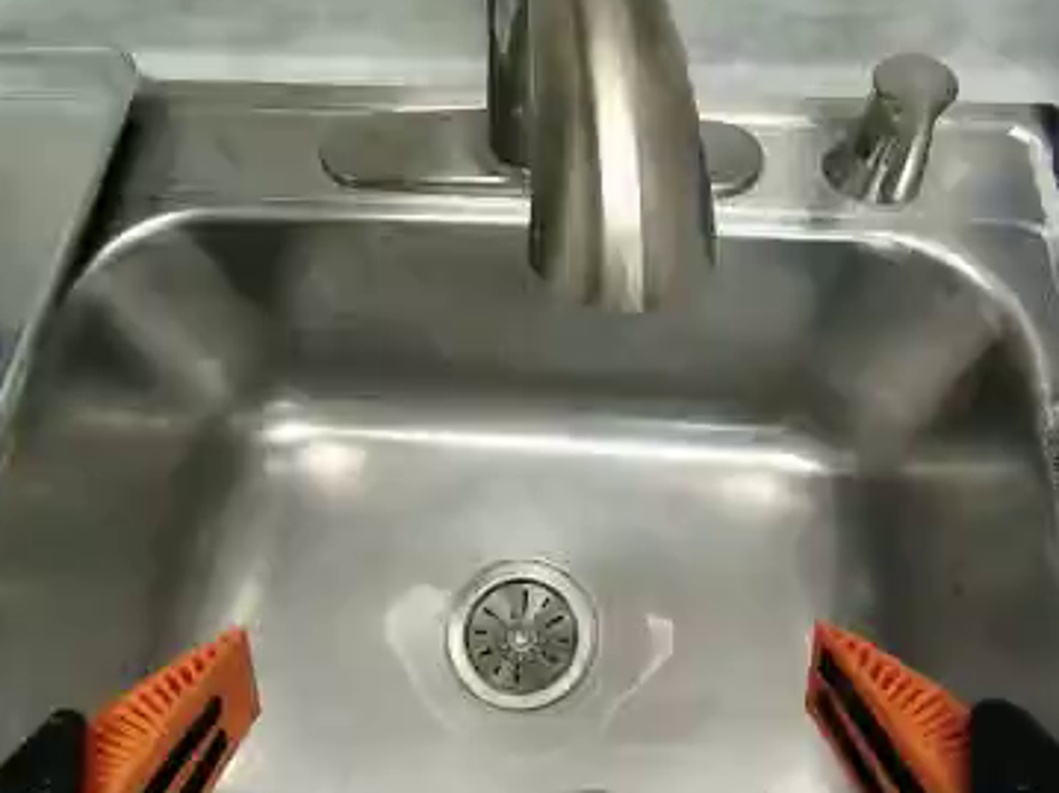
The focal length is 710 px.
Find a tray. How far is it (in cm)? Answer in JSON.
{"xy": [16, 175], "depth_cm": 43.8}
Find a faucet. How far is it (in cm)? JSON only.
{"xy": [626, 134], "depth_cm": 17.7}
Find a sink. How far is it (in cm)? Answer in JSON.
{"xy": [735, 529], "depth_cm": 55.6}
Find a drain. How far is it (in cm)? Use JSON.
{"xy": [523, 635], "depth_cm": 55.9}
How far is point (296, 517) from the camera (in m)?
0.575
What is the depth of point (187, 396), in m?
0.516
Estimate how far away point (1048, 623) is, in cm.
34.0
